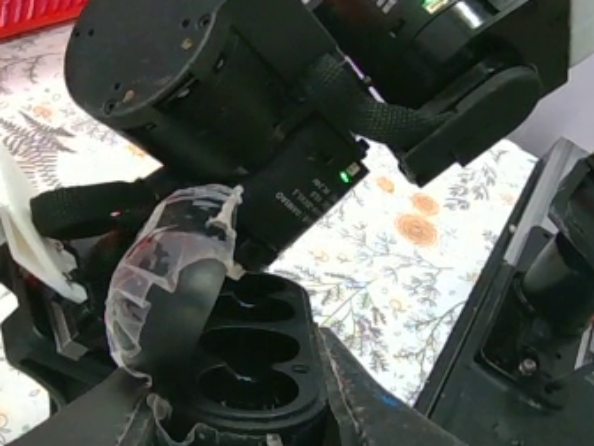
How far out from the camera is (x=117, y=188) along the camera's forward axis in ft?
0.829

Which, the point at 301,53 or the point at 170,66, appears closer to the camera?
the point at 170,66

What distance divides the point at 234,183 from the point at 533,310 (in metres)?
0.390

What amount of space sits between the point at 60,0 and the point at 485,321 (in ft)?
1.479

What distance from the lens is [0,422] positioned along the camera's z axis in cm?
35.3

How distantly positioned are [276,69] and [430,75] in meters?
0.054

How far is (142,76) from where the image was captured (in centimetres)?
19.2

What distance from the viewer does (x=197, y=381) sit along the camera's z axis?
0.335 ft

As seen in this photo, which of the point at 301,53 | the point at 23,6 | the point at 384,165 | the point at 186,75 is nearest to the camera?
the point at 186,75

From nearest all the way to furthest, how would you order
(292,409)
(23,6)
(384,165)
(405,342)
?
(292,409)
(405,342)
(23,6)
(384,165)

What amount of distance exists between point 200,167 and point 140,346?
13.0cm

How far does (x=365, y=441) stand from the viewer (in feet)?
0.277

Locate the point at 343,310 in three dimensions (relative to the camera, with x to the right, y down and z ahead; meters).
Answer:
(0.033, 0.063, 0.502)

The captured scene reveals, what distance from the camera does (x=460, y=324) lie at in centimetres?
53.3

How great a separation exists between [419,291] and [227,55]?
0.381 metres

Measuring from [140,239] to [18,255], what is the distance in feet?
0.458

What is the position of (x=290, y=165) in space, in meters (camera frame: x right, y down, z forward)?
(-0.002, -0.020, 0.242)

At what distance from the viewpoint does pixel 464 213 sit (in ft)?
2.107

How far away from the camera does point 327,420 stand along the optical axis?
9.8 centimetres

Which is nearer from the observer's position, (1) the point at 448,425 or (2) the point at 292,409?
(2) the point at 292,409

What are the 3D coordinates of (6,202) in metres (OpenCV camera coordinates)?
(-0.094, -0.007, 0.219)

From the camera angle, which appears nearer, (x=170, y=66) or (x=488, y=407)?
(x=170, y=66)

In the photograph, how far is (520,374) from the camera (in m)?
0.509
